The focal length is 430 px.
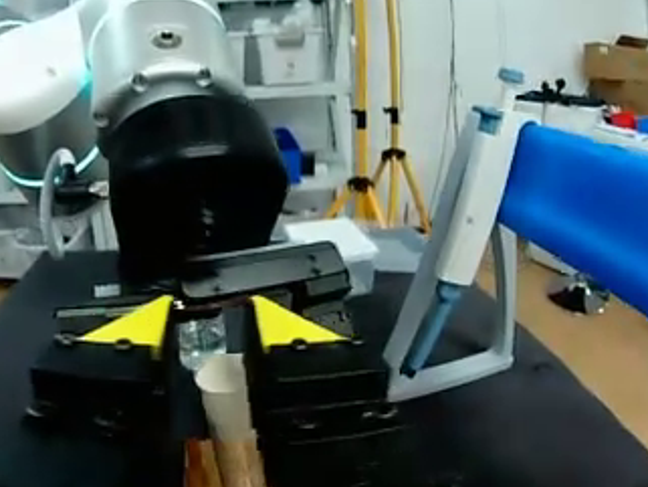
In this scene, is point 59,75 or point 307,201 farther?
point 307,201

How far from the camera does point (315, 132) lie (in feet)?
7.674

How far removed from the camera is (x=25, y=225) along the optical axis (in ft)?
5.748

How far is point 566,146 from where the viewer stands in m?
0.225

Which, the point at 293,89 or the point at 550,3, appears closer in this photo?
the point at 293,89

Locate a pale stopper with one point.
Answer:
[225, 378]

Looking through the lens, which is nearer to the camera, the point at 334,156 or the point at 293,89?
the point at 293,89

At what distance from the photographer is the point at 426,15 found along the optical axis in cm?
223.8

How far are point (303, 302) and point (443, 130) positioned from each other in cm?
256.0

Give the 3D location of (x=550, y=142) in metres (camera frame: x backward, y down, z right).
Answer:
(-0.239, -0.053, 0.147)

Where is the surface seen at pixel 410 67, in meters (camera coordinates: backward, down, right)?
(-2.335, -0.991, 0.550)

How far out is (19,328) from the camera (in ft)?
1.463

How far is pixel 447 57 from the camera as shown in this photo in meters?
2.365

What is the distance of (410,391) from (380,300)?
0.189 m

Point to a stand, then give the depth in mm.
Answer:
(469,370), 418 mm

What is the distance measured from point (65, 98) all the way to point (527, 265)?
7.936ft

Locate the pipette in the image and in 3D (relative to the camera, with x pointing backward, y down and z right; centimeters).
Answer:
(471, 180), at (-26.6, -3.6, 9.7)

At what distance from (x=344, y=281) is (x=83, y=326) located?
0.116m

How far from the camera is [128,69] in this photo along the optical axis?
190mm

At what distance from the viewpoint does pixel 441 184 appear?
267.5cm

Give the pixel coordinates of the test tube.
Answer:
[237, 473]
